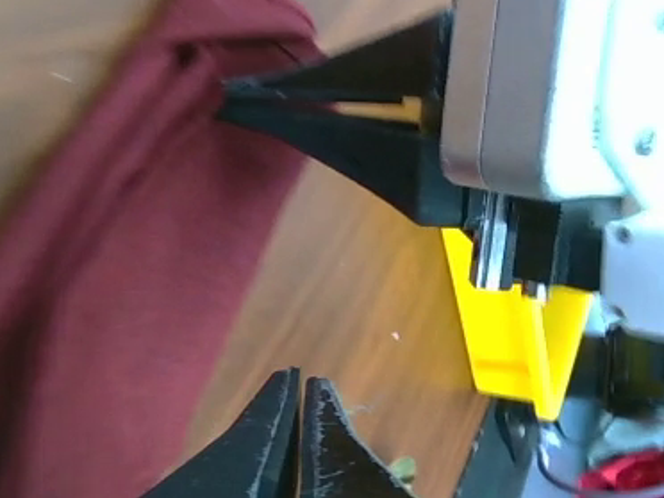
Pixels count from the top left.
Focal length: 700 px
Operator: which one closer to camera, the spot at column 293, row 136 or the spot at column 507, row 381?
Robot: The spot at column 293, row 136
Operator: which one closer to camera, the spot at column 366, row 356 or the spot at column 132, row 400?
Robot: The spot at column 132, row 400
Operator: How far would I have to move to get from the spot at column 166, row 311 to the spot at column 293, row 136 in a straight line?
Robot: Approx. 71 millimetres
